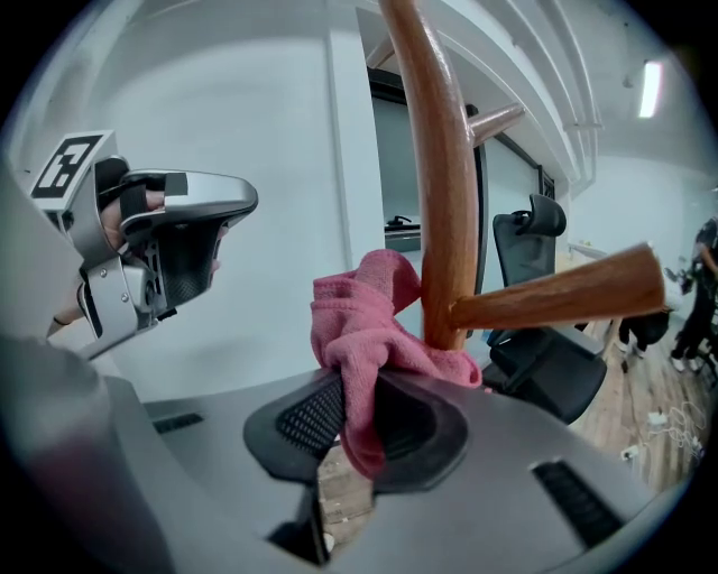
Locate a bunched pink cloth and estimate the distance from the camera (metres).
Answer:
(367, 335), 0.094 metres

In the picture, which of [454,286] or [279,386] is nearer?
[279,386]

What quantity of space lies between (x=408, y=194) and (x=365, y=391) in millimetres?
1168

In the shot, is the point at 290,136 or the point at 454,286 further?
the point at 290,136

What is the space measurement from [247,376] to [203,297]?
24.5 centimetres

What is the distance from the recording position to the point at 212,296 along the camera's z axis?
31.1cm

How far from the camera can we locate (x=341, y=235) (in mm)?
394

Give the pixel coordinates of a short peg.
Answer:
(561, 295)

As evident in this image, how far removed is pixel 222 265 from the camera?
0.307 m

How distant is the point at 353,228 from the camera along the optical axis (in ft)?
1.207

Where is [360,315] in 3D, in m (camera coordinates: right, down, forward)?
(0.002, 0.018, 0.101)

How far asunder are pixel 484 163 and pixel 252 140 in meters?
1.241

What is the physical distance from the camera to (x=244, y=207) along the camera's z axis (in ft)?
0.373

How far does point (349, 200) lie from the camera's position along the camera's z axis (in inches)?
13.59

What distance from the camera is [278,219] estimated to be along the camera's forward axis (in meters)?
0.332

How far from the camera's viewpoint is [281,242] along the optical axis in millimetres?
348

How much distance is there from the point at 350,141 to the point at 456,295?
15.31 inches

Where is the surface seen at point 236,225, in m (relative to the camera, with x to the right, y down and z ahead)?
(-0.255, -0.124, 0.299)

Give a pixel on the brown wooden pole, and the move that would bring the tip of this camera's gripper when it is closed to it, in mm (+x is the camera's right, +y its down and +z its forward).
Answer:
[439, 190], offset (60, -115, -11)

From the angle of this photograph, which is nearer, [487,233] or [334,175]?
[334,175]
